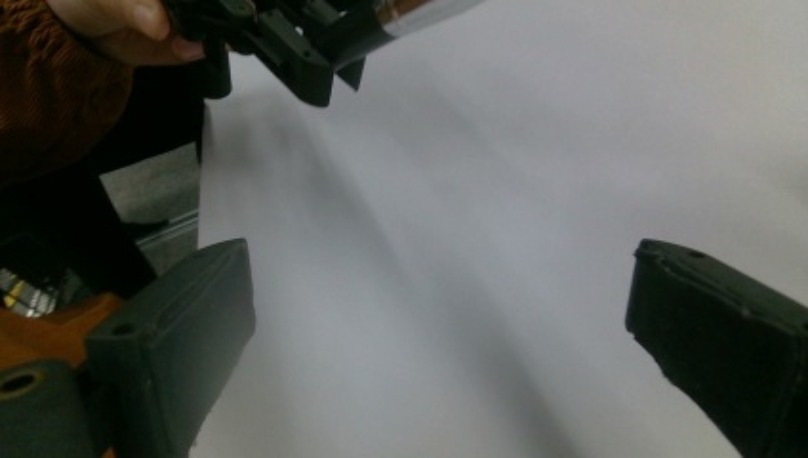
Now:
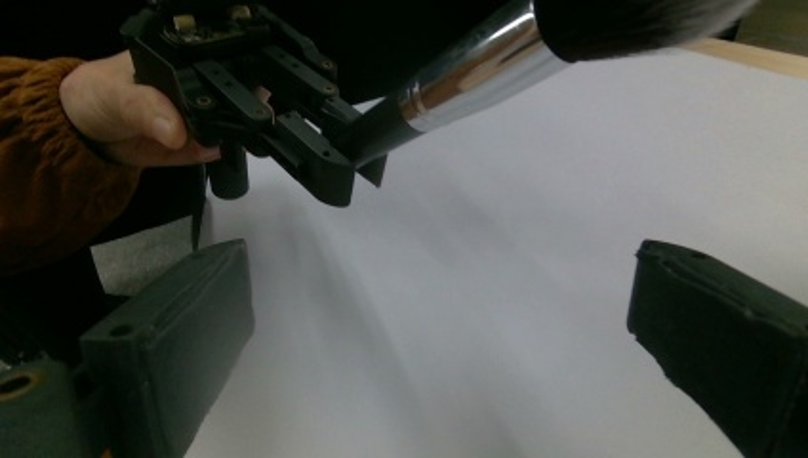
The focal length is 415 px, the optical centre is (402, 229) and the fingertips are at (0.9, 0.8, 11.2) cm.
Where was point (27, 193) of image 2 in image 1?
[22, 93]
